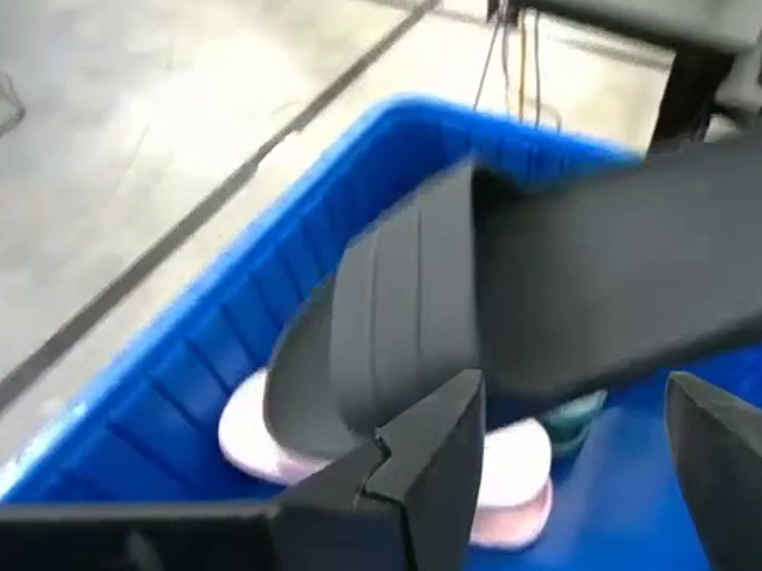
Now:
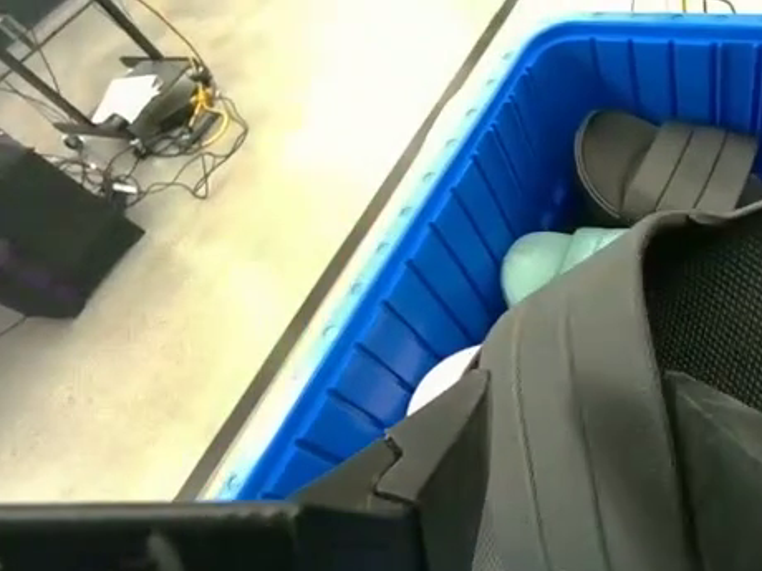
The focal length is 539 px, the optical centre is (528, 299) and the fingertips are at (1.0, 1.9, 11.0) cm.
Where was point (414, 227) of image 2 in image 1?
[261, 243]
